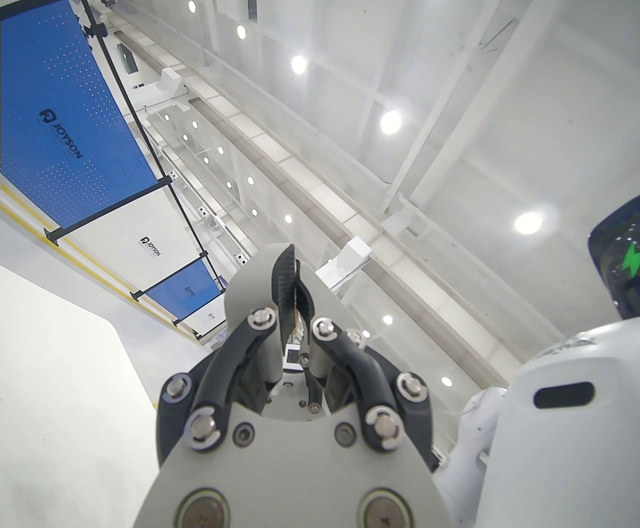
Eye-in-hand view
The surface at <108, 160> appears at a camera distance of one hundred eighty-three centimetres.
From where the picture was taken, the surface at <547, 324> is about three hundred thirty-one centimetres away.
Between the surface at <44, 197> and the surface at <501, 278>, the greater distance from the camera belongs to the surface at <501, 278>.
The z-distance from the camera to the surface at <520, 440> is twenty-three centimetres.
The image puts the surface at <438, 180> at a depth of three hundred thirty-eight centimetres.
